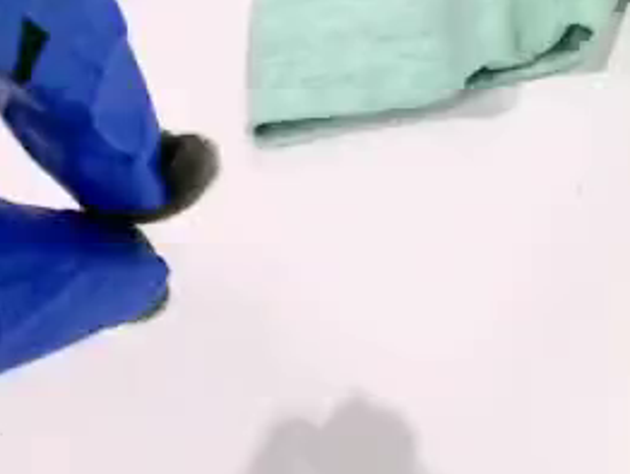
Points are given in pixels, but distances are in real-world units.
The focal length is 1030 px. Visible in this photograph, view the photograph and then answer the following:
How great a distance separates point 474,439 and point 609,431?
22 mm

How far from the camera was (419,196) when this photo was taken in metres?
0.192

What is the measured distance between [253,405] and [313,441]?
0.016 metres

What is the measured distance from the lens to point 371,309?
19.1 centimetres

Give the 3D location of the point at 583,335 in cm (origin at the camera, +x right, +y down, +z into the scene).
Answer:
(4.2, 1.8, 16.8)

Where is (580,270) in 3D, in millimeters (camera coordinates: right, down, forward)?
(43, 6, 171)

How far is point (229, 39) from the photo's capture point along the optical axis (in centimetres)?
22.9

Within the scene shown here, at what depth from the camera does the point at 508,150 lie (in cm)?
18.5

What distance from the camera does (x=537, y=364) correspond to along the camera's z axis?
0.170m

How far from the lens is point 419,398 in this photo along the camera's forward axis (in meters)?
0.180

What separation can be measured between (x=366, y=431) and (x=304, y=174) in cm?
5.9

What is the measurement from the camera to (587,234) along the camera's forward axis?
0.172 m

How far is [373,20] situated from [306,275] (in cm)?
5.3

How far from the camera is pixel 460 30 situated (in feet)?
0.606

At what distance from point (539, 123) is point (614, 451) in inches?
2.45

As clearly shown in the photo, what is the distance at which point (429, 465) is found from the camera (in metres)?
0.175

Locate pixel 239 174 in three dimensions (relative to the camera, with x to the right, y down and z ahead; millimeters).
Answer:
(-16, -14, 217)

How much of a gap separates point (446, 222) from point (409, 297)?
0.016 metres
